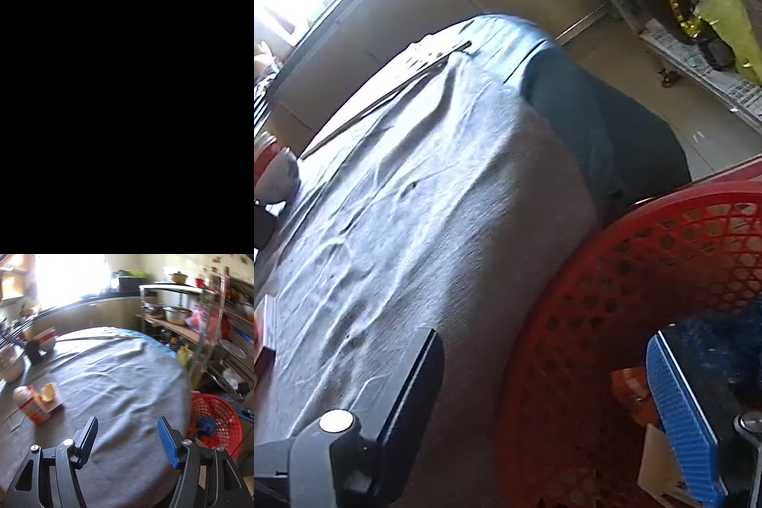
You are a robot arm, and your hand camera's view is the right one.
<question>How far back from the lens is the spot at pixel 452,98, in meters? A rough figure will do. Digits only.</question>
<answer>0.42</answer>
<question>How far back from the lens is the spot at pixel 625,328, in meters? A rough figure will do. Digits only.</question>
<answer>0.30</answer>
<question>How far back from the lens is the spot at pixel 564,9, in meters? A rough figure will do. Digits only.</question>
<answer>1.47</answer>
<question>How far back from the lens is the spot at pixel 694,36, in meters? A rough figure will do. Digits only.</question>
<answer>0.72</answer>
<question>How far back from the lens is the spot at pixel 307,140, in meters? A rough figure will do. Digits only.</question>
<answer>1.63</answer>
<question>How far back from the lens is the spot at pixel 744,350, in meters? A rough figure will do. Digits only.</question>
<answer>0.23</answer>
